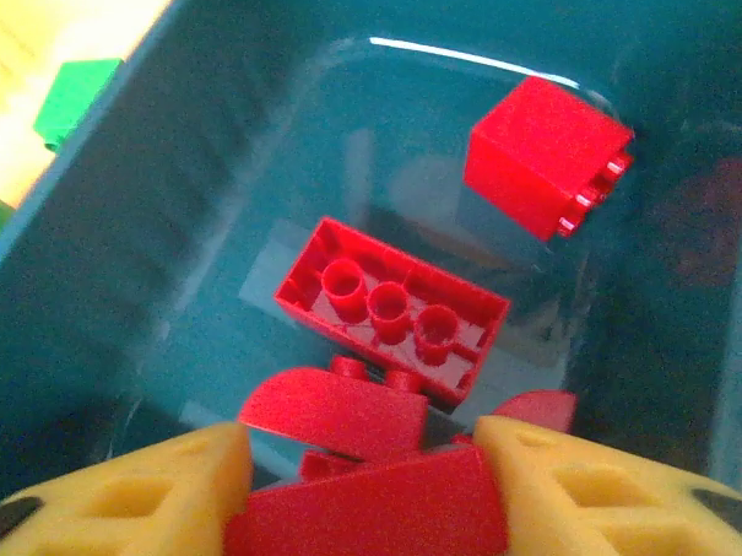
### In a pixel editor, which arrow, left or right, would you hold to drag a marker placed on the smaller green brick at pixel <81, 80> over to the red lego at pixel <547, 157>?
Right.

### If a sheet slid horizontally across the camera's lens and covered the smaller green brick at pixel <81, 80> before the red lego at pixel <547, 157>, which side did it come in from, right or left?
Left.

